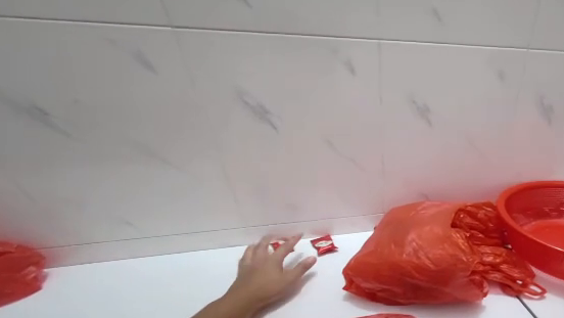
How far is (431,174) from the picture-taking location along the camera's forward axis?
1.937 feet

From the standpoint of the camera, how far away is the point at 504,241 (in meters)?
0.485

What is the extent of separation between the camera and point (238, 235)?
0.685 meters

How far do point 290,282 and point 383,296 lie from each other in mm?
142

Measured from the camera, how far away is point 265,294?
0.467 meters

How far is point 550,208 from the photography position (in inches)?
23.79

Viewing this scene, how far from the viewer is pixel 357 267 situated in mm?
426

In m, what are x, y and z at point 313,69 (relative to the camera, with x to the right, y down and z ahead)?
(0.048, -0.168, 0.519)

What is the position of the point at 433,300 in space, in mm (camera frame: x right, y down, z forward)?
(191, 262, 391)

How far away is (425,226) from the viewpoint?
417mm

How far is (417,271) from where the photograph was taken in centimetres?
36.7

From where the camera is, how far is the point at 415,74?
1.656 feet

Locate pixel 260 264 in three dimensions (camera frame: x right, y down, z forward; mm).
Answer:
(-35, 213, 539)
